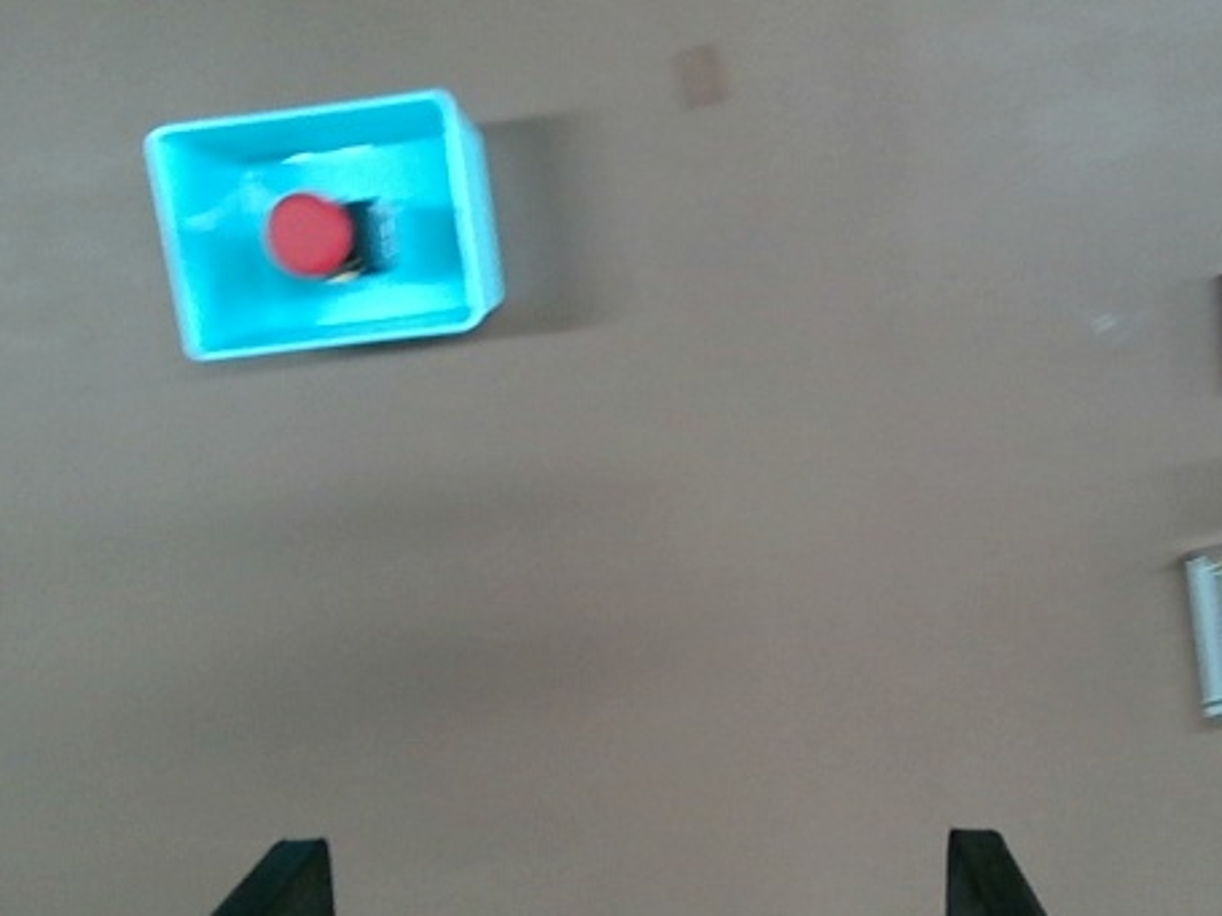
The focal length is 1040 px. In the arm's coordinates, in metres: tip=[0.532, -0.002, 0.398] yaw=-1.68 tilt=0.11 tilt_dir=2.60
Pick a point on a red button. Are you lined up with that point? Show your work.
Red button: at (307, 224)
Spot straight below the gripper: (729, 436)
Error right in the picture ≈ -0.190 m
Error up in the picture ≈ 0.114 m
Picture right, in the arm's axes = (cos(yaw), sin(yaw)) = (cos(-1.68), sin(-1.68)) = (-0.109, -0.994)
Picture up, in the arm's axes = (-sin(yaw), cos(yaw)) = (0.994, -0.109)
Move = error right × picture right + error up × picture up = -0.190 × (-0.109, -0.994) + 0.114 × (0.994, -0.109) = (0.134, 0.176) m
New position = tip + move = (0.532, -0.002) + (0.134, 0.176) = (0.666, 0.174) m
Length of the move = √(0.134² + 0.176²) = 0.221 m
Lined up (within 0.02 m)? 0.221 ≥ 0.02, so no
